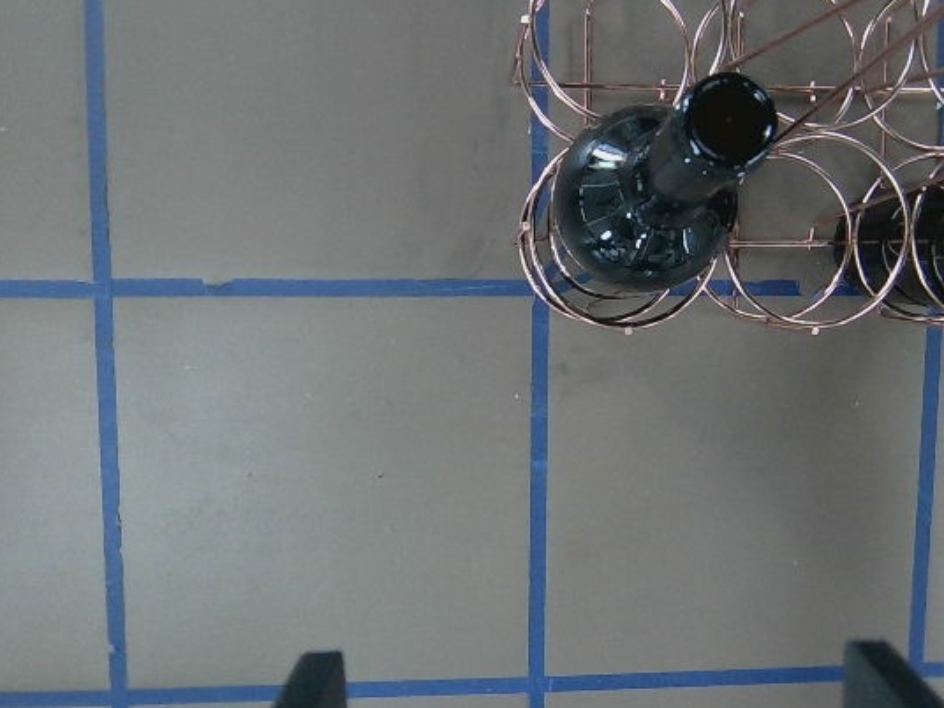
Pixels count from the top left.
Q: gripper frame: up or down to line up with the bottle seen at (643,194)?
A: Move up.
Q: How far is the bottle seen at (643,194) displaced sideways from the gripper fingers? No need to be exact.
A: Approximately 3 cm to the right.
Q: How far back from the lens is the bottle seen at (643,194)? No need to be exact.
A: 28 cm, roughly.
